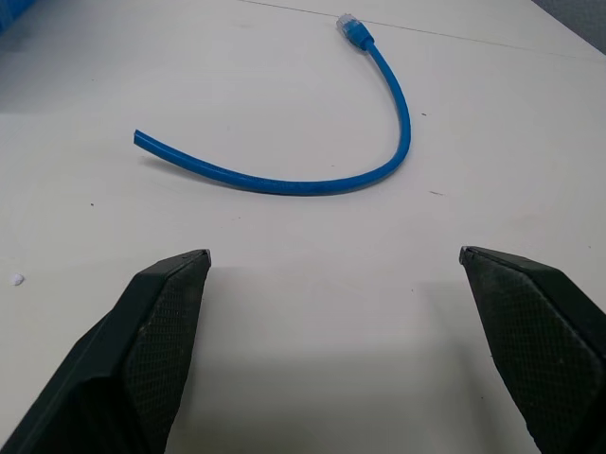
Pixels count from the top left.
From the lens, the spot at pixel <348, 191> is about 0.15m away.
From the lens, the spot at pixel <260, 203> is about 0.14m away.
From the lens, the spot at pixel <131, 182> is about 0.13m away.
From the lens, the spot at pixel <219, 323> is about 0.11m away.
From the lens, the spot at pixel <148, 172> is about 0.14m away.
